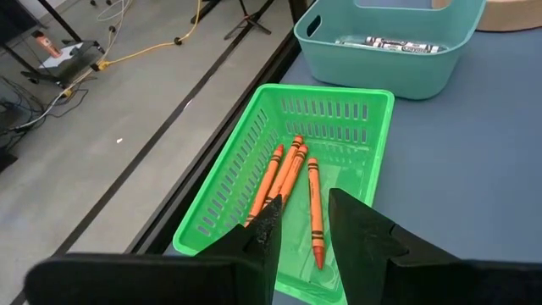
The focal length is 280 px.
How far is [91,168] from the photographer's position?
5.354 ft

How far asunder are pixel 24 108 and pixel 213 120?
1.870 metres

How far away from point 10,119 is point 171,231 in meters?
2.873

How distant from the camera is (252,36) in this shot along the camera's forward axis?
80.08 inches

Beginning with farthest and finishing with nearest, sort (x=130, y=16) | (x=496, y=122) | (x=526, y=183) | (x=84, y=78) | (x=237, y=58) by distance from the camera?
1. (x=130, y=16)
2. (x=84, y=78)
3. (x=237, y=58)
4. (x=496, y=122)
5. (x=526, y=183)

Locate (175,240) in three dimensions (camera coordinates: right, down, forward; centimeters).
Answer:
(-6.2, 5.4, 17.3)

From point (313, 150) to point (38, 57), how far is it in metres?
3.470

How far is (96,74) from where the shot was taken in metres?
2.379

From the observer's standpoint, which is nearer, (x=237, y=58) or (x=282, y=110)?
(x=282, y=110)

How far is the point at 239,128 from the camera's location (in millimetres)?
218

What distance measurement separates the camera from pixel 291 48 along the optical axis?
13.20 inches

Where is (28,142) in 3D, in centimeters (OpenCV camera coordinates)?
(-181.9, -9.3, 201.3)

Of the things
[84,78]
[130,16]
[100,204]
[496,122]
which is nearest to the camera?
[496,122]

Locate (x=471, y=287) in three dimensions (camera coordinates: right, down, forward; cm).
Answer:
(2.6, 1.8, 3.6)

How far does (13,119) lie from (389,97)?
2999 mm

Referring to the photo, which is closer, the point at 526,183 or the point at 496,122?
the point at 526,183

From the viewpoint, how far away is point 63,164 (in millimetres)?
1737

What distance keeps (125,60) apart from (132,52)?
11.5 centimetres

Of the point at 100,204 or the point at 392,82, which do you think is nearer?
the point at 392,82

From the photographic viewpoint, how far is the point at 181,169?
1.424 meters

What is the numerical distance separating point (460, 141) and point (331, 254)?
0.460ft

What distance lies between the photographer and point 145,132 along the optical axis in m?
1.695

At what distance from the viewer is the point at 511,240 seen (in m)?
0.174
